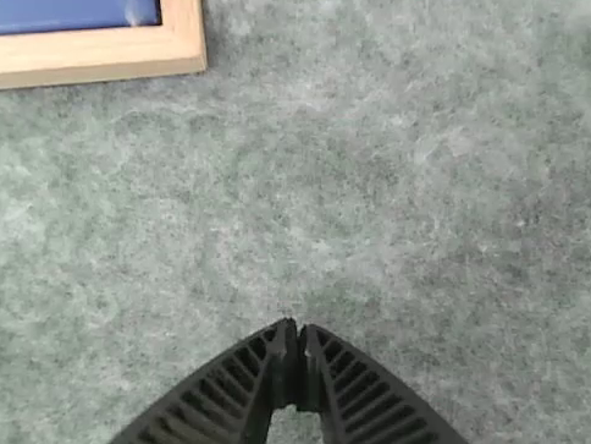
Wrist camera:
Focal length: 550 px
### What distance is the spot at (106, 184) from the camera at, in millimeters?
142 mm

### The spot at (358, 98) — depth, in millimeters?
148 mm

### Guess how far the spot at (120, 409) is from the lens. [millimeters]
130 mm

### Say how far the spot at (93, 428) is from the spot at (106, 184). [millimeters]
58 mm

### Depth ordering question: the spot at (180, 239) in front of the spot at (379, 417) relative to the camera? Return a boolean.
false

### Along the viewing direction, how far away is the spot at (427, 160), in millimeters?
145 mm

